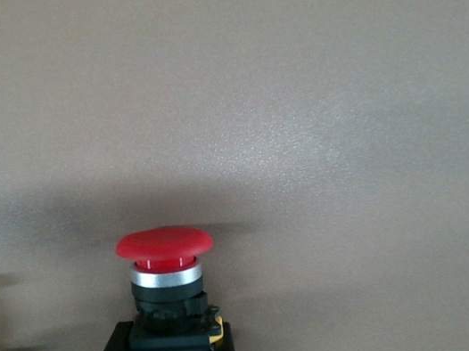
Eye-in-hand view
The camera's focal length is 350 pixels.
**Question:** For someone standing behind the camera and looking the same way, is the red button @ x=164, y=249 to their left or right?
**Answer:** left

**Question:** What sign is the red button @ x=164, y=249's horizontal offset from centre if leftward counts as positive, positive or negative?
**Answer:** positive

